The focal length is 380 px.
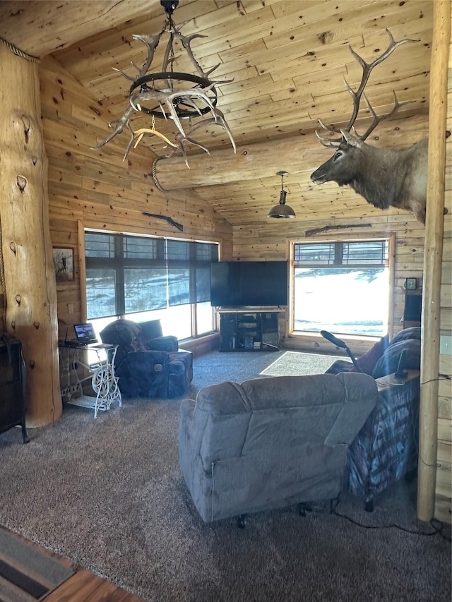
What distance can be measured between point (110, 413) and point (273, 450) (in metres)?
2.50

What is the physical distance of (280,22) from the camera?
3414 millimetres

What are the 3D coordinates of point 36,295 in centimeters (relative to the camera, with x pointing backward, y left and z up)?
(-364, 182, 5)

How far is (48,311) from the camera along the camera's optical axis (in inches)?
147

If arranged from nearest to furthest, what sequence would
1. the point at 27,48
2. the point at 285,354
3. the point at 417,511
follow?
the point at 417,511
the point at 27,48
the point at 285,354

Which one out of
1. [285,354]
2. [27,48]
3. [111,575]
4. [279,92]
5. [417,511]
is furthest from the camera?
[285,354]

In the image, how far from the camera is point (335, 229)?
6863mm

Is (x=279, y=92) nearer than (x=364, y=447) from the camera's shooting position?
No

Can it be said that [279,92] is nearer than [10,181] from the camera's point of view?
No

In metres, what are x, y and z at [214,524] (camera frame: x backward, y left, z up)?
(-2.30, 0.07, -1.36)

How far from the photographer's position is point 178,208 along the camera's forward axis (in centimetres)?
615

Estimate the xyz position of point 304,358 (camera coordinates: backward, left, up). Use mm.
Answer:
(-6566, -1365, -992)

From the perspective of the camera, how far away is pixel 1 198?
137 inches

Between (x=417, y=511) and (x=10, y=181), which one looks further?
(x=10, y=181)

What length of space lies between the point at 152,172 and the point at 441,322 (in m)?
4.49

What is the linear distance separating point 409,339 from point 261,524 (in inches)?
71.9

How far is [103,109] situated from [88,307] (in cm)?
242

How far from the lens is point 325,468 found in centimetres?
229

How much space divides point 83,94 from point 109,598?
4.74 m

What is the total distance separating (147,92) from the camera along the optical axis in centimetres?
250

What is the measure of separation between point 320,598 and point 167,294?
480cm

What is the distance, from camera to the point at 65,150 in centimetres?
426

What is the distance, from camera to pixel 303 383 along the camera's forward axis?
6.82 feet
